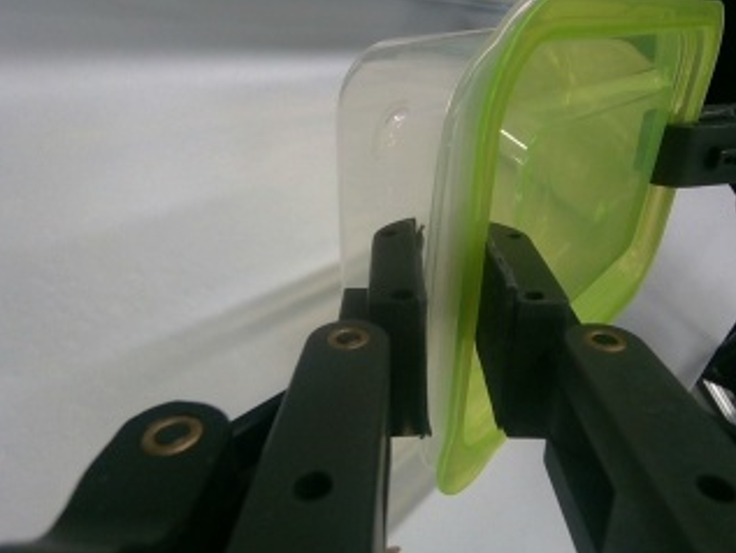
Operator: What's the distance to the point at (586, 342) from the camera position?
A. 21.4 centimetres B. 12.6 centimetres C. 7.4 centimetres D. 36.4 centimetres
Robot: C
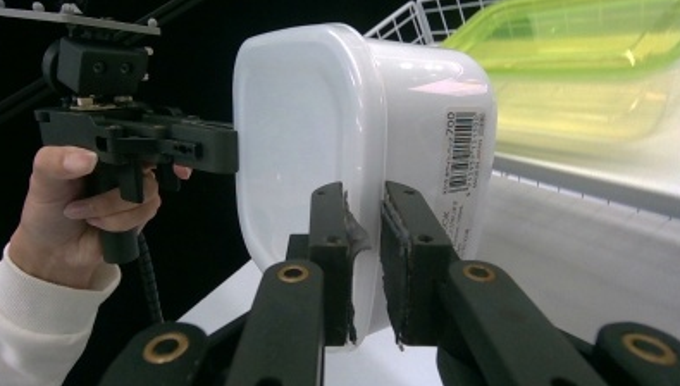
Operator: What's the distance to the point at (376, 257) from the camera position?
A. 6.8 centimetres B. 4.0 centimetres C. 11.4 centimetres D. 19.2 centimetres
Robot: C
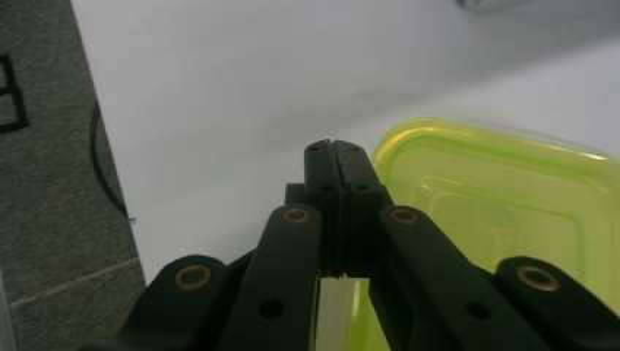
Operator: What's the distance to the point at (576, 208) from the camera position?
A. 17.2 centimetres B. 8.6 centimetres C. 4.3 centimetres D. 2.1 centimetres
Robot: A
